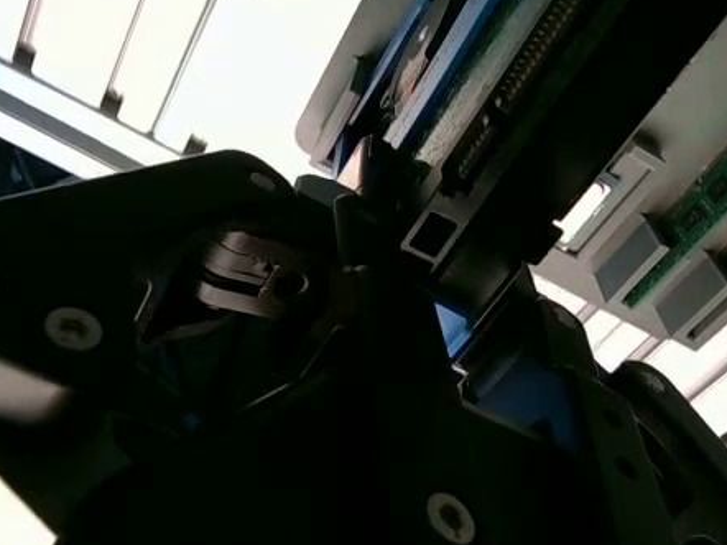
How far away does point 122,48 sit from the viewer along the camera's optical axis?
0.27 metres

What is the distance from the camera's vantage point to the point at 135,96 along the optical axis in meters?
0.28

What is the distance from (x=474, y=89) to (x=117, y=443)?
8.7cm

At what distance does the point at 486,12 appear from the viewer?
13.0cm

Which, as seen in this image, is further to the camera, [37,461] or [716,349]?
[716,349]

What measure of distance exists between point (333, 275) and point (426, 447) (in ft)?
0.14

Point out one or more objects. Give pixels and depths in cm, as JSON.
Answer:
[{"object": "disk", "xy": [528, 40], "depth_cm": 10.8}]

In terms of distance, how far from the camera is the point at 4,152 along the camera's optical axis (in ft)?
4.01

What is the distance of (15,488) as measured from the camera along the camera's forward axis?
64 millimetres

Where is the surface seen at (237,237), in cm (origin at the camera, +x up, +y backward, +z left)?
(0.6, -10.5, 2.0)

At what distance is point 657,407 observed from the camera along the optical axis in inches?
4.59

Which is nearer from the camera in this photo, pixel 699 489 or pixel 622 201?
pixel 699 489

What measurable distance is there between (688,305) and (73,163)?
28.4cm

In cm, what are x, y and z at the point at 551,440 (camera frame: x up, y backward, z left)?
(-2.4, -9.4, -2.7)

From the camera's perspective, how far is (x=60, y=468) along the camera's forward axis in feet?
0.22

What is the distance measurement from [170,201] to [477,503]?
0.06 m

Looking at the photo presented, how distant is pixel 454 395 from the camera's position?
0.277 feet
